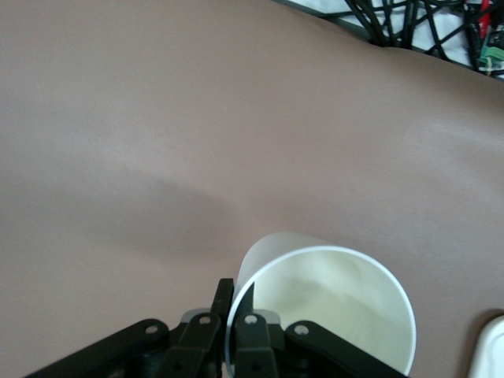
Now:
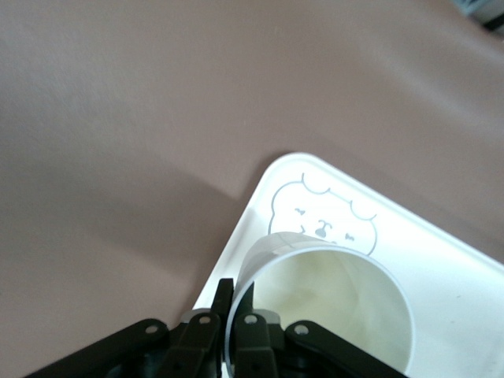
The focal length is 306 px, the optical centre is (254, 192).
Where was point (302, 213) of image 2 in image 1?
out of view
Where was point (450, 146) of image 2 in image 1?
out of view
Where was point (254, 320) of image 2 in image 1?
on the gripper
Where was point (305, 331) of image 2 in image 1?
on the gripper
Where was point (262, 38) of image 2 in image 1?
[450, 229]
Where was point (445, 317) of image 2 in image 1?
out of view
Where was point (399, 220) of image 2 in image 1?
out of view
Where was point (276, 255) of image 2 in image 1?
moved
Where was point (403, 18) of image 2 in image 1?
out of view
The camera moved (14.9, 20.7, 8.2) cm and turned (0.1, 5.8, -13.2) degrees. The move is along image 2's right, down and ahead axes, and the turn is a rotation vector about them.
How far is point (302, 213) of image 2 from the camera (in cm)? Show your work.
In image 1: out of view, so can't triangulate
Depth ~ 25.4 cm
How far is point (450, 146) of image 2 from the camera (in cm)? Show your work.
In image 1: out of view, so can't triangulate
Depth ~ 27.7 cm
